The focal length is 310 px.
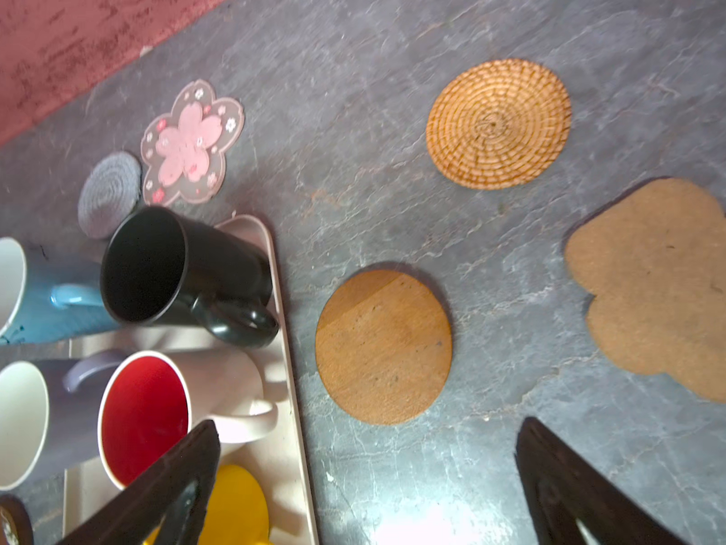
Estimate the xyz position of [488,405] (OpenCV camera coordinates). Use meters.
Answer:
(0.089, 0.087, 0.217)

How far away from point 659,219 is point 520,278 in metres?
0.09

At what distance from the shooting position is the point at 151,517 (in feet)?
0.22

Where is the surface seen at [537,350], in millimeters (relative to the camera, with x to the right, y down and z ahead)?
(121, 50, 213)

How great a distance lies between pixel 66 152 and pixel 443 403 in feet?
1.95

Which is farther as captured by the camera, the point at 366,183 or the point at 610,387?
the point at 366,183

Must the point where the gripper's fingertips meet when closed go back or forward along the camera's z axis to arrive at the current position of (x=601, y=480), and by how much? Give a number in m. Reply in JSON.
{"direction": "back", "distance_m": 0.026}

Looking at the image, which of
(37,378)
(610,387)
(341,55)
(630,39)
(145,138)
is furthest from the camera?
(145,138)

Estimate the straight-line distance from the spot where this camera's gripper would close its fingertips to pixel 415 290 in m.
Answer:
0.15

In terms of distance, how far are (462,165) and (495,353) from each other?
0.456ft

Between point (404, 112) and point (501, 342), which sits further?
point (404, 112)

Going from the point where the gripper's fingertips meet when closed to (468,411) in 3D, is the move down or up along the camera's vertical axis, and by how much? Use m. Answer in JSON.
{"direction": "down", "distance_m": 0.044}

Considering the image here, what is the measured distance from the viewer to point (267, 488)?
10.00 inches

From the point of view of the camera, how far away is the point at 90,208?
0.39 meters

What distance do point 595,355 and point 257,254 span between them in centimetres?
27.2

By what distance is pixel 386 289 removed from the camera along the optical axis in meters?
0.24

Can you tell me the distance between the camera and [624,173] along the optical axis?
8.42 inches

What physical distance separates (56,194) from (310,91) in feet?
1.34

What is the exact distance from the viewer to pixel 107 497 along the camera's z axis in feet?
1.00

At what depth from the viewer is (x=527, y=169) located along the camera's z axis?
23.0cm

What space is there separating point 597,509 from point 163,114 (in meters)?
0.50

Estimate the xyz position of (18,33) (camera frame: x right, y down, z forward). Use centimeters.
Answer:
(-45.7, -29.5, 39.8)

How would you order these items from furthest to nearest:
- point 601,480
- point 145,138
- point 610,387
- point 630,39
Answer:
point 145,138
point 630,39
point 610,387
point 601,480

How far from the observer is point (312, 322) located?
272 mm

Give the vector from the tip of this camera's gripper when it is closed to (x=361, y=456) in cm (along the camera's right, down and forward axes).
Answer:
(-0.2, 8.4, 14.3)

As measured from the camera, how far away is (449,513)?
0.21 m

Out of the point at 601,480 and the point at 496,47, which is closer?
the point at 601,480
